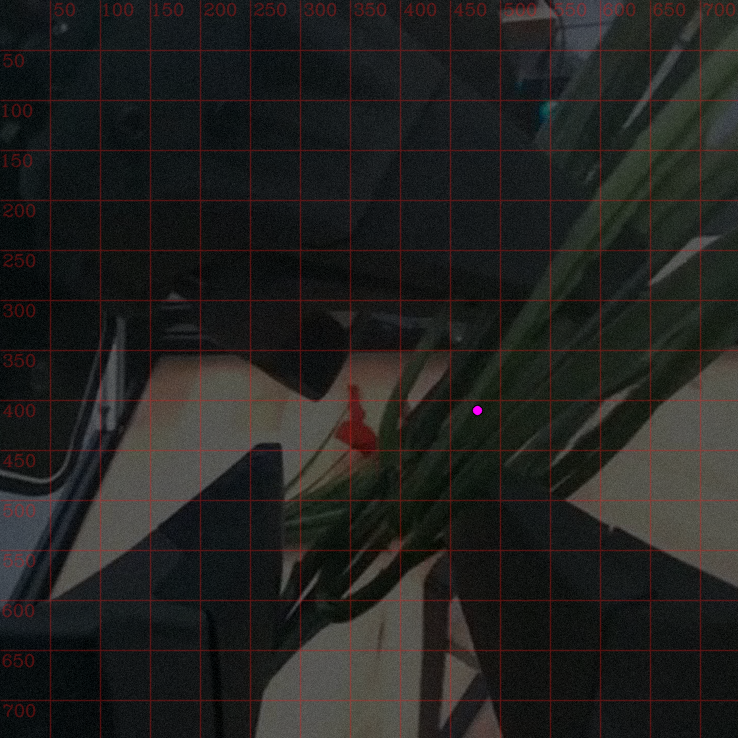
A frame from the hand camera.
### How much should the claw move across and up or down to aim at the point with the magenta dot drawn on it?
right by 1.3 centimetres and up by 1.6 centimetres

